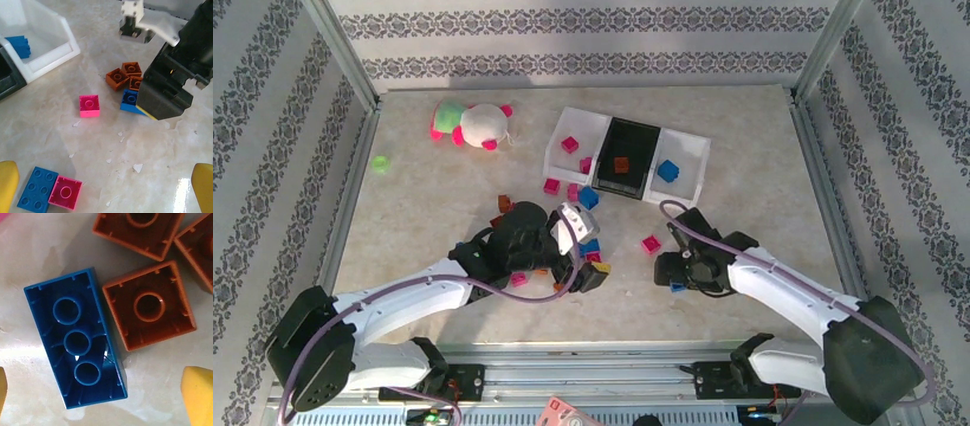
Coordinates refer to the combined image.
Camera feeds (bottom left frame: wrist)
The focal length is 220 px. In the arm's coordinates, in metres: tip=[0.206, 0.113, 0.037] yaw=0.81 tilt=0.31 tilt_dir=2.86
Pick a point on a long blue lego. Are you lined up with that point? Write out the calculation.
Long blue lego: at (76, 337)
Going straight down, the gripper lands at: (97, 364)
Offset right in the image ≈ -0.012 m
Offset up in the image ≈ 0.011 m
Image right, in the arm's axes = (cos(yaw), sin(yaw)) = (cos(0.81), sin(0.81)) = (0.689, 0.724)
Image up, in the arm's axes = (-sin(yaw), cos(yaw)) = (-0.724, 0.689)
Move = offset right × image right + offset up × image up = -0.012 × (0.689, 0.724) + 0.011 × (-0.724, 0.689) = (-0.016, -0.001) m
Target = tip + move = (0.206, 0.113) + (-0.016, -0.001) = (0.190, 0.112) m
Length of the move = √((-0.016)² + (-0.001)²) = 0.016 m
Lined up (within 0.02 m)? 0.016 < 0.02, so yes
